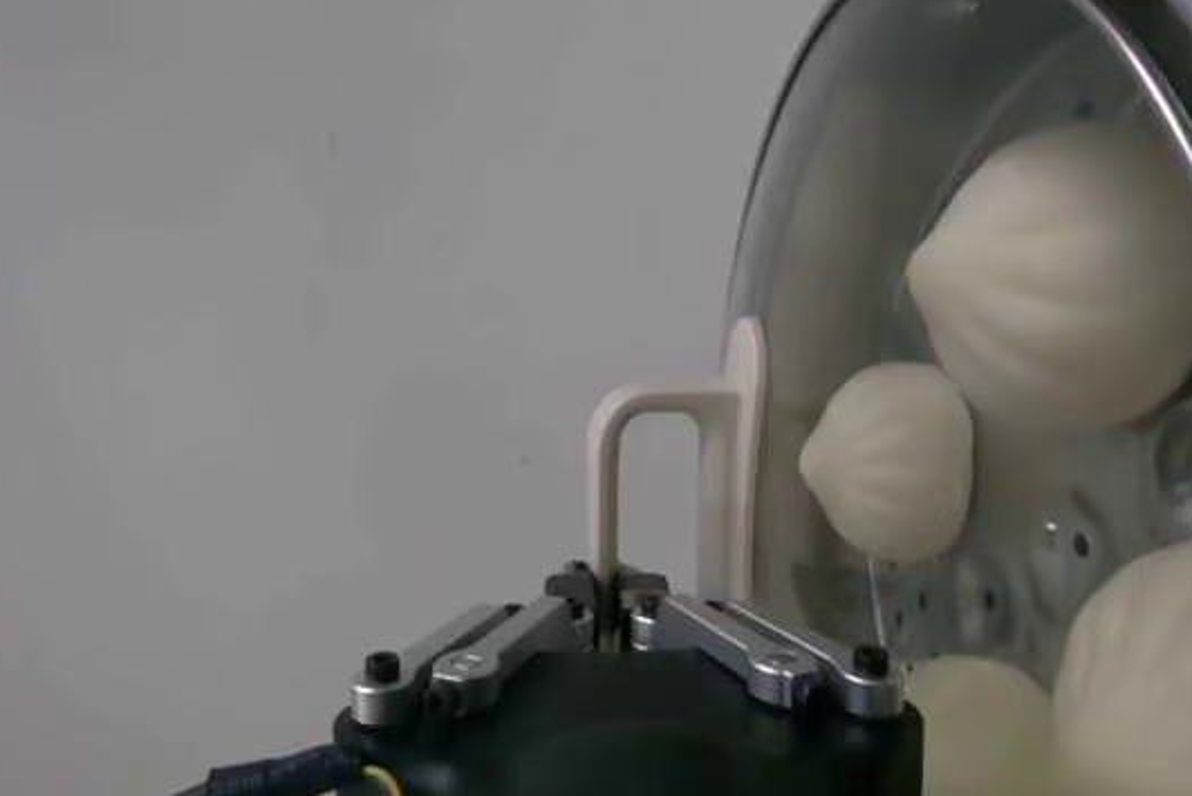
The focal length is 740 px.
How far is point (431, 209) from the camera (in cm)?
50.4
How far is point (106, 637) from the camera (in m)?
0.569
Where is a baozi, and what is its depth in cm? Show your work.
Location: (883, 463)
Edges: (886, 364), (886, 559)
Size in pixels = 559 − 364 = 195 px
Real size ≈ 7.4 cm
Distance from the camera = focal length × real size / size in pixels = 740 × 7.4 / 195 = 28.1 cm
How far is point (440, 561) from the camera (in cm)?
55.9
